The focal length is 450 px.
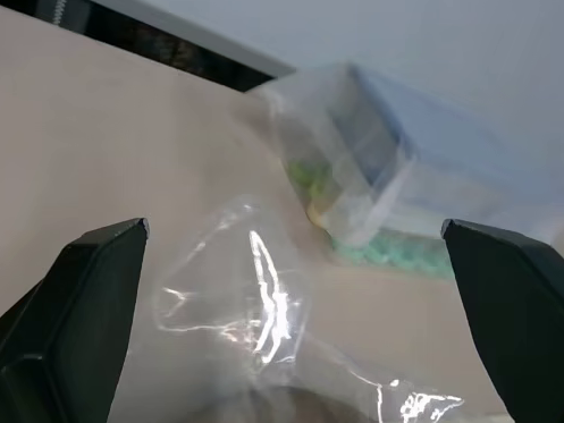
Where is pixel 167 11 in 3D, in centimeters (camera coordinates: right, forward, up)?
(-16.8, 64.4, 29.3)

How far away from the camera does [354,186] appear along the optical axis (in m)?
0.361

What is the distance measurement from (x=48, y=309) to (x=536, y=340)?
0.246ft

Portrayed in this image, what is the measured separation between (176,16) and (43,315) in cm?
67.3

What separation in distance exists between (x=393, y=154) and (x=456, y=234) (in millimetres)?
255

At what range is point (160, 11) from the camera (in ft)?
2.099

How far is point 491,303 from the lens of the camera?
86mm

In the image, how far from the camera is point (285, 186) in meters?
0.417

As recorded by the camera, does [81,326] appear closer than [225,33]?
Yes

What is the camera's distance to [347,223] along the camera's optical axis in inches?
13.20

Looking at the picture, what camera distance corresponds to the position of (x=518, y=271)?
78mm

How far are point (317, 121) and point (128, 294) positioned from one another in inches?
13.20

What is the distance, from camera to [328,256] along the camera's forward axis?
37.4cm

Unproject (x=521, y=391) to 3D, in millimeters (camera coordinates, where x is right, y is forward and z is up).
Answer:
(40, 75, -30)

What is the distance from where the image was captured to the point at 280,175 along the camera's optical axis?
429mm

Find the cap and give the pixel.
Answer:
(271, 422)

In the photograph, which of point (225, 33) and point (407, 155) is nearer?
point (407, 155)
